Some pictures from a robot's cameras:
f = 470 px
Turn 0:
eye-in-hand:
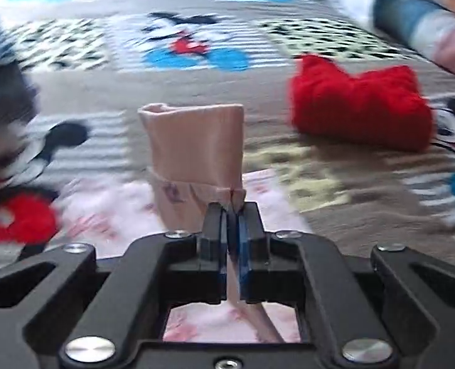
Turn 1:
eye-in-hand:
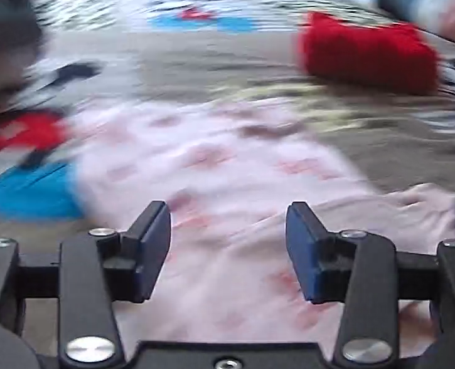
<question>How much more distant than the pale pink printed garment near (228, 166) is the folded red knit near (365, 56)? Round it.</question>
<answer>18 centimetres</answer>
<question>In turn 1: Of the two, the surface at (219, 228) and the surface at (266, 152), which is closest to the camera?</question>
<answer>the surface at (219, 228)</answer>
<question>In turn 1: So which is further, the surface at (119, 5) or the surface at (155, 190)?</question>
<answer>the surface at (119, 5)</answer>
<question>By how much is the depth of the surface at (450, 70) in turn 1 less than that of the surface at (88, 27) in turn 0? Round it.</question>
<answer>23 centimetres</answer>
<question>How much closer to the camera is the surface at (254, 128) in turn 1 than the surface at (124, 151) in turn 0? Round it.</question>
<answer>9 centimetres</answer>
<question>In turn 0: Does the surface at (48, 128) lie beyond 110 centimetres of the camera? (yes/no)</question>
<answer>no</answer>
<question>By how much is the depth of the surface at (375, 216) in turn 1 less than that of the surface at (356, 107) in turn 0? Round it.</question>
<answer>24 centimetres</answer>
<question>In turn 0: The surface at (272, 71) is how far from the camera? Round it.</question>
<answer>76 centimetres</answer>
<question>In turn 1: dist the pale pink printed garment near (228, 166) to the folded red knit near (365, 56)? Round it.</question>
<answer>29 centimetres</answer>
